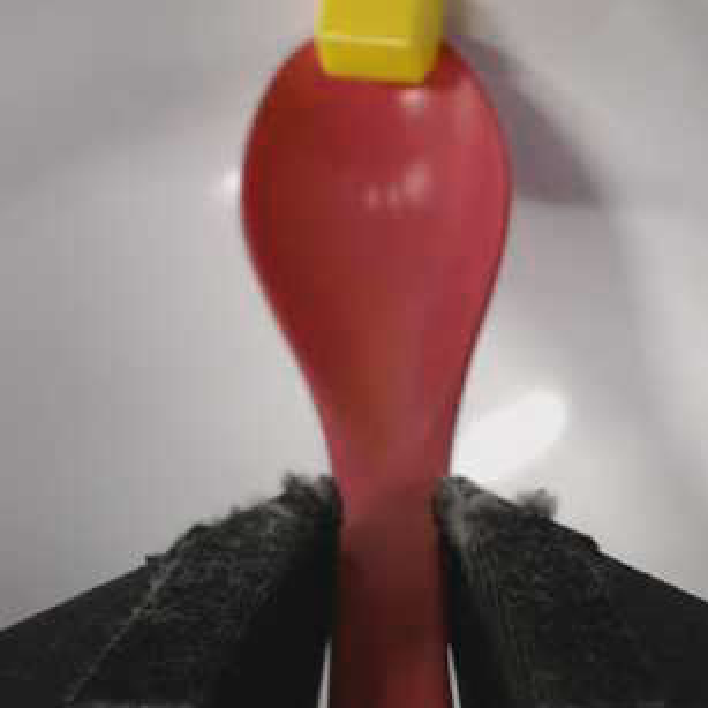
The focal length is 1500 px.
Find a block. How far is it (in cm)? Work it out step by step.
Position in the image: (381, 24)
Edge pixels: (317, 16), (441, 27)
Span in pixels = √((441 - 317)² + (27 - 16)²) = 124 px
Actual span ≈ 1.6 cm
Depth = focal length × actual span / span in pixels = 1500 × 1.6 / 124 = 19.4 cm
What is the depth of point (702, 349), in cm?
21.2
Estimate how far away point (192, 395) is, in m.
0.25
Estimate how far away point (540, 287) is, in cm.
23.3
